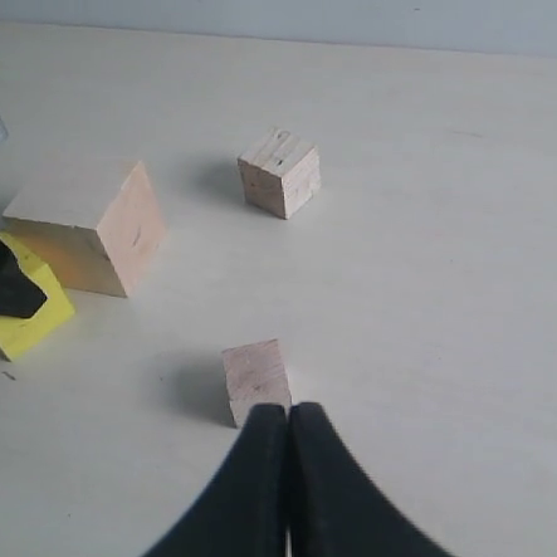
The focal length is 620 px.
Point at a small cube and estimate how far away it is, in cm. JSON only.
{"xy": [279, 169], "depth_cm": 50.4}
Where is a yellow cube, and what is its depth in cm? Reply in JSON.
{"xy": [14, 336], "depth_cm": 46.0}
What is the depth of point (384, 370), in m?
0.430
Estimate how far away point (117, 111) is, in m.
0.670
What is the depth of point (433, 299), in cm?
46.5
